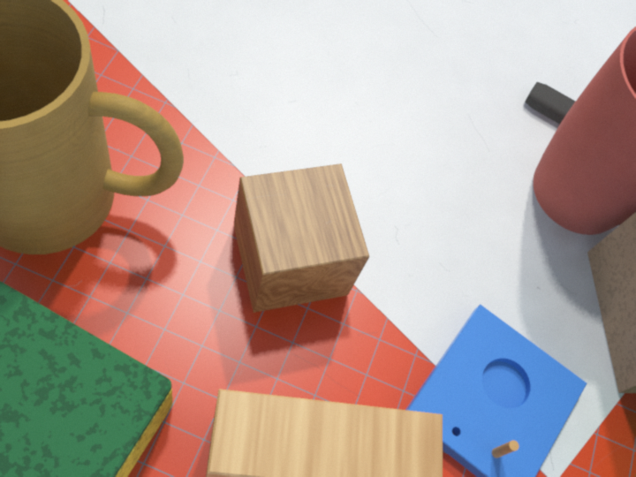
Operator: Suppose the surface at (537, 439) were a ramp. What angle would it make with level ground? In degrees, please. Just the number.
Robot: 0
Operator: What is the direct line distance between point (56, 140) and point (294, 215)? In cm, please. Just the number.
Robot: 10.6
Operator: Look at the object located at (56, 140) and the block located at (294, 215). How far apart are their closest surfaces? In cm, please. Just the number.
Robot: 2.6
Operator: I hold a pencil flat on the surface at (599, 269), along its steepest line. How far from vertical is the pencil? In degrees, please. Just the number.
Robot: 0
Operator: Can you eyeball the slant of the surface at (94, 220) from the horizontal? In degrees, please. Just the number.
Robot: 90
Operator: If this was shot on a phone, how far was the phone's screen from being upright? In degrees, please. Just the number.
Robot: 63
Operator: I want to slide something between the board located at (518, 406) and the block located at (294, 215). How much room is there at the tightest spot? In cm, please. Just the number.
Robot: 5.6
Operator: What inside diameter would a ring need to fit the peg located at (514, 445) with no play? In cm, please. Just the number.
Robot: 0.4
